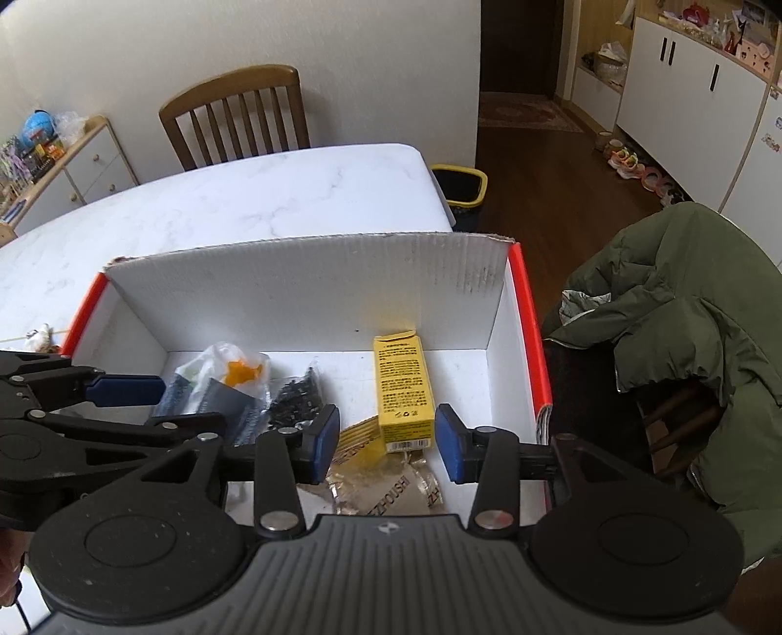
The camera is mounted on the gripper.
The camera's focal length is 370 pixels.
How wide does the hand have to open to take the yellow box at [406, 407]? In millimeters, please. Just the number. 31
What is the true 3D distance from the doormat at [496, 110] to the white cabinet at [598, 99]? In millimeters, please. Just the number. 751
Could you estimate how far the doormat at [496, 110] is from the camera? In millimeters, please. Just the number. 2156
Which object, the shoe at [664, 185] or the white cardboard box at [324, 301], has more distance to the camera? shoe
